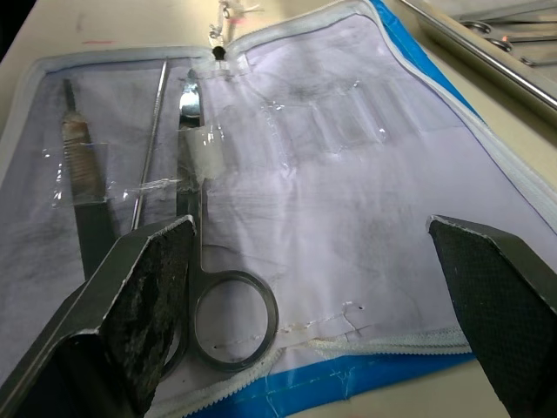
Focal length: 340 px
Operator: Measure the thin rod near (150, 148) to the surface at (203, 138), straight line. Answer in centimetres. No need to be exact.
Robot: 2 cm.
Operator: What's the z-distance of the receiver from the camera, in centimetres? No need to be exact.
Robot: No receiver in view.
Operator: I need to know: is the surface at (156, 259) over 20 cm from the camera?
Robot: No.
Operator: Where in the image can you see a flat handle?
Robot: (83, 175)
